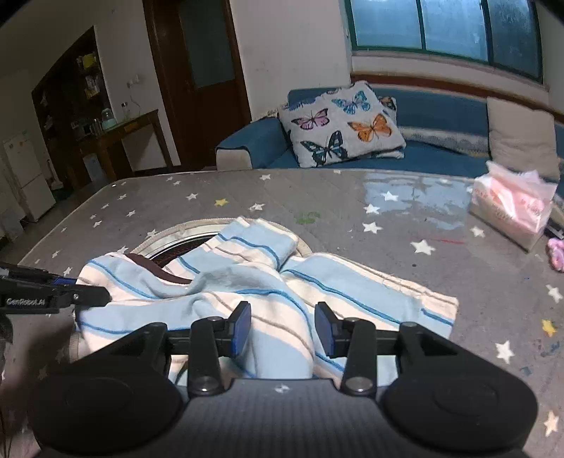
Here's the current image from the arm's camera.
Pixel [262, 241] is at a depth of 29 centimetres.
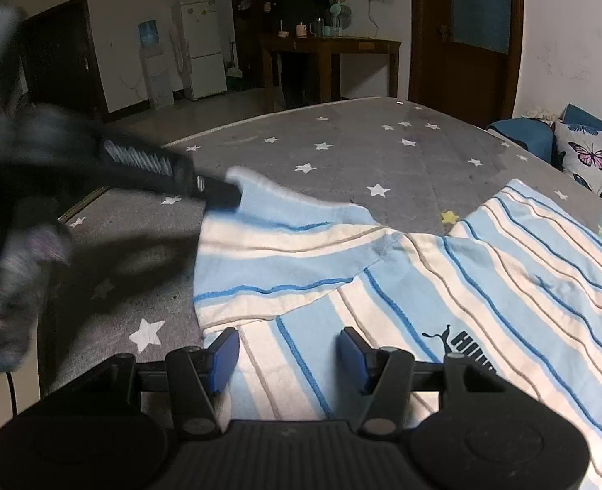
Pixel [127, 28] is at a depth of 285 centimetres.
